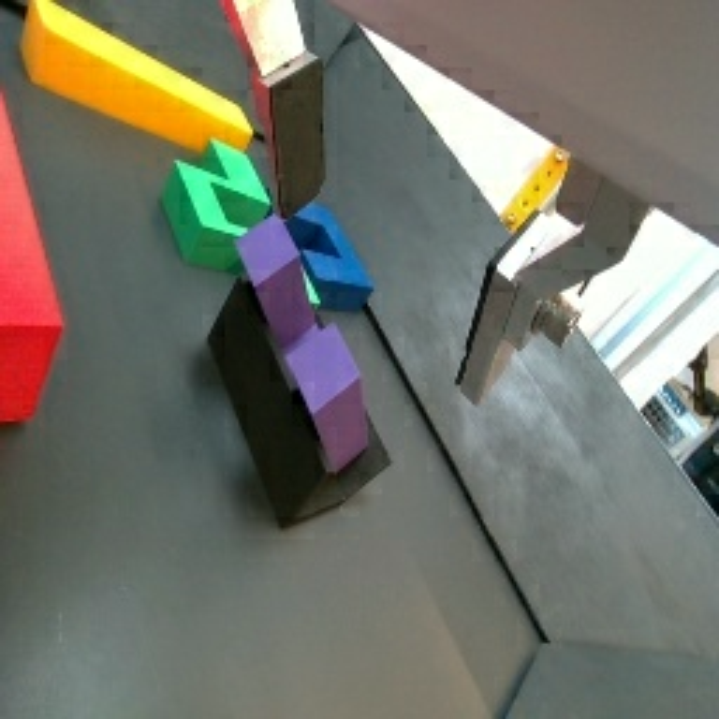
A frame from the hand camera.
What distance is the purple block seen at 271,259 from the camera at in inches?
10.2

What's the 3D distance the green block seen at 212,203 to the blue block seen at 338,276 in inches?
5.4

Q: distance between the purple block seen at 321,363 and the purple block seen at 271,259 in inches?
2.4

